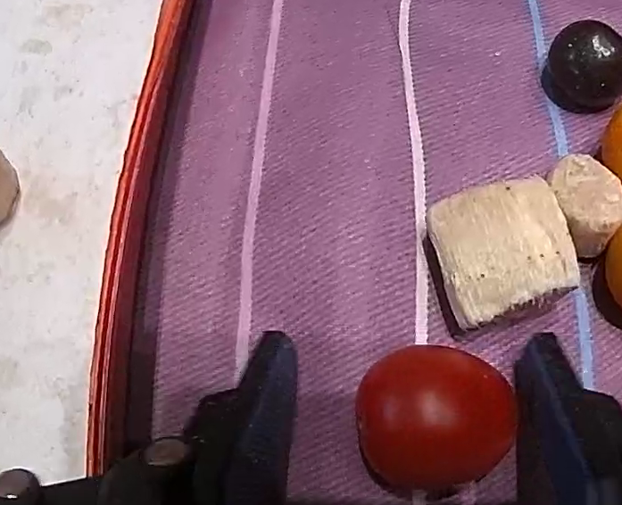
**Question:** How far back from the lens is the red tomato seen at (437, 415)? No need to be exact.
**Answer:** About 10 centimetres from the camera.

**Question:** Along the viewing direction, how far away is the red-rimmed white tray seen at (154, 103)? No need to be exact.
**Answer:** Maybe 13 centimetres.

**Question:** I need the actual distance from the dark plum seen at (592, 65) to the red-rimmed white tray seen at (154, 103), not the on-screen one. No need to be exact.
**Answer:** They're about 12 centimetres apart.

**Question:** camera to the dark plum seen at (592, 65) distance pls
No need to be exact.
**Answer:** Approximately 14 centimetres.

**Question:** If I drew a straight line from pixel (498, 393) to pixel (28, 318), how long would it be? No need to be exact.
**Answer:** About 12 centimetres, straight-line.

